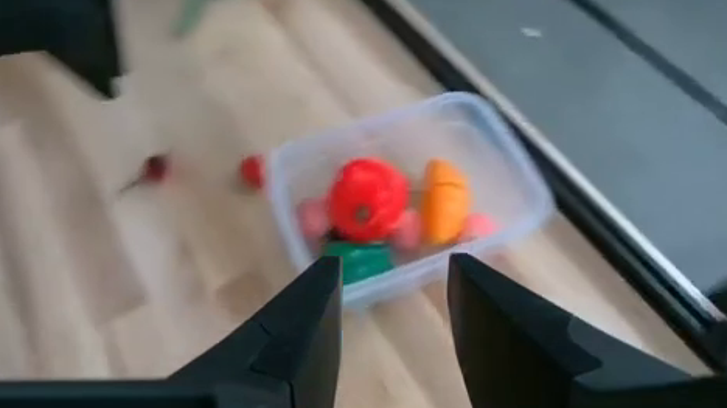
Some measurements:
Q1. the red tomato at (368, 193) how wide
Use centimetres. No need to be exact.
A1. 5 cm

